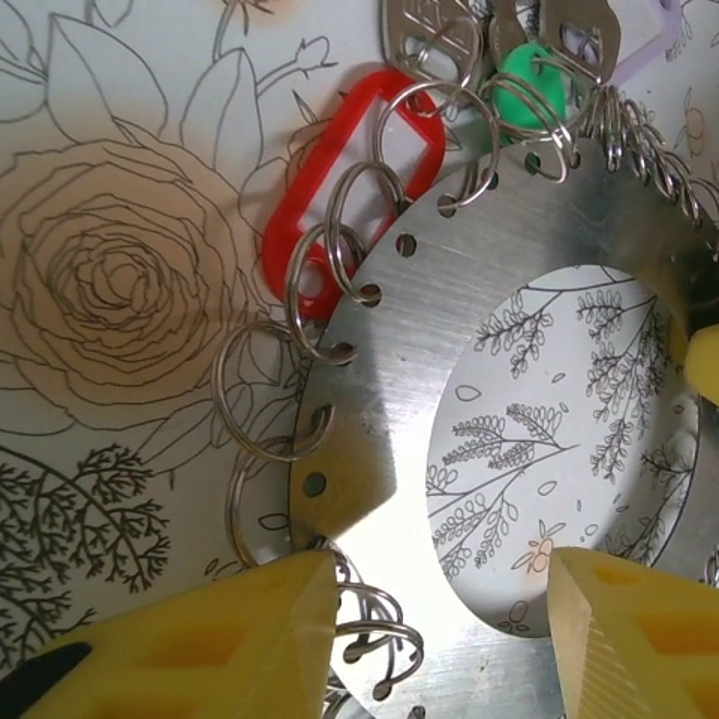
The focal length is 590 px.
[request] Would a gripper entering from the left border of the photo reach the silver key at <599, 29> sooner than one entering from the right border?
[reply] no
[request] To get the silver key at <599, 29> out of the picture by the shortest sideways route, do I slide it right or left?
[reply] right
